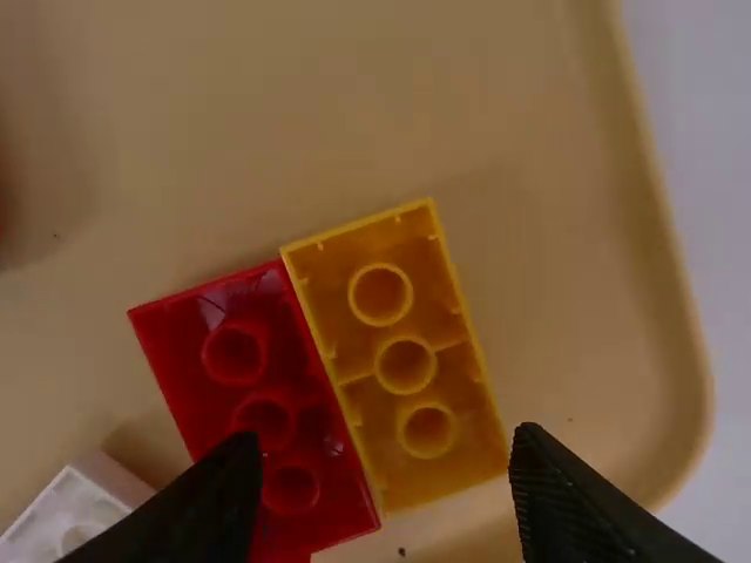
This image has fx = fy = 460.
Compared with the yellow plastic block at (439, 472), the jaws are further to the left in the image.
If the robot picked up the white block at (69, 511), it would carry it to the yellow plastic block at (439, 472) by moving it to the right in the frame.
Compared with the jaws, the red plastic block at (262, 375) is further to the left in the image.
